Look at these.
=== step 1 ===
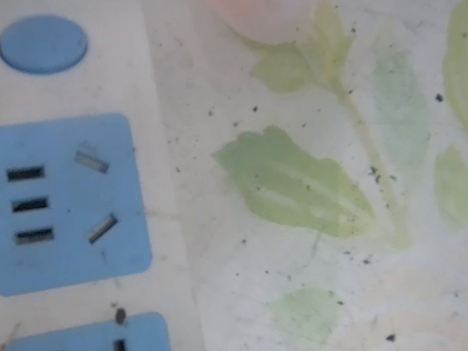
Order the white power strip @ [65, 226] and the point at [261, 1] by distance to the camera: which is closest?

I'd say the white power strip @ [65, 226].

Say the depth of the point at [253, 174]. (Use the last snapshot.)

Close to 14.3cm.

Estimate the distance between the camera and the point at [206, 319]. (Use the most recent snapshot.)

It's roughly 12.5cm from the lens.

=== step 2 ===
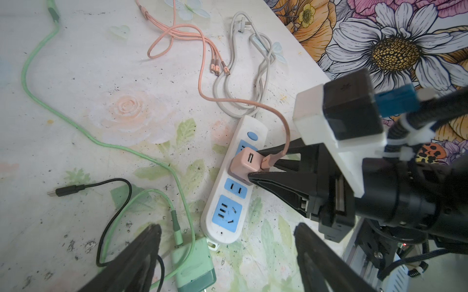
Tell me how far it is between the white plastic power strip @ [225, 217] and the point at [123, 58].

About 29.4cm, straight-line.

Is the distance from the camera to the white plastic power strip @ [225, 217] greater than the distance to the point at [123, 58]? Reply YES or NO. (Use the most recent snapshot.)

NO

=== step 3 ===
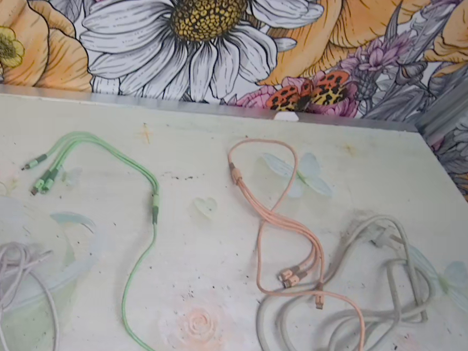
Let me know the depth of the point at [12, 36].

About 44.5cm.

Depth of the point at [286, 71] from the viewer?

Maybe 68.8cm.

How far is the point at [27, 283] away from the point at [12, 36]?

Straight line: 31.9cm.

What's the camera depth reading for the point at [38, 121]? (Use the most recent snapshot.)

About 45.3cm.

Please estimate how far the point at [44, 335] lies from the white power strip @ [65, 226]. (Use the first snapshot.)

I get 2.0cm.

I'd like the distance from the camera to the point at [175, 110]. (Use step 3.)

Approximately 59.5cm.

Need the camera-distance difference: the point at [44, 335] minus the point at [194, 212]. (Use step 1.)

About -5.6cm.

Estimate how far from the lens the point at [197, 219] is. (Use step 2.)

22.3cm.

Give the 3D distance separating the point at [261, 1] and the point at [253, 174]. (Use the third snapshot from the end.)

Looks like 5.5cm.

